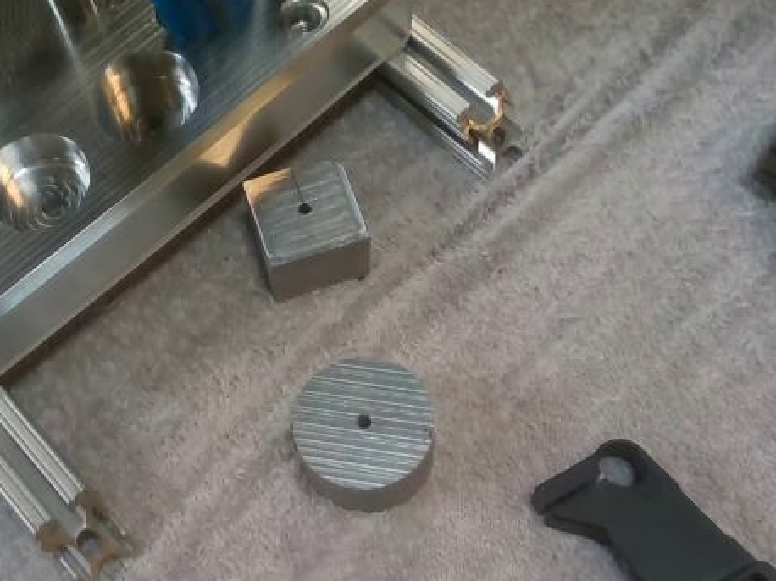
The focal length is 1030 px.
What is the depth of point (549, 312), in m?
0.393
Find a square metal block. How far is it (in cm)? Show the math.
Location: (307, 227)
Endpoints: (292, 169), (325, 286)
Size in the image = √((325 - 292)² + (286 - 169)²) = 122 px
Physical size ≈ 4.7 cm
Depth = focal length × physical size / size in the image = 1030 × 4.7 / 122 = 39.7 cm
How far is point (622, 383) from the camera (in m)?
0.379
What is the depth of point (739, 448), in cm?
36.4
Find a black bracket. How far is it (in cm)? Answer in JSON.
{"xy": [668, 553], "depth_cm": 34.1}
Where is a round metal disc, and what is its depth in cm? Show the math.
Location: (365, 432)
Endpoints: (362, 361), (362, 505)
Size in the image = 505 - 361 = 144 px
Physical size ≈ 5.1 cm
Depth = focal length × physical size / size in the image = 1030 × 5.1 / 144 = 36.5 cm
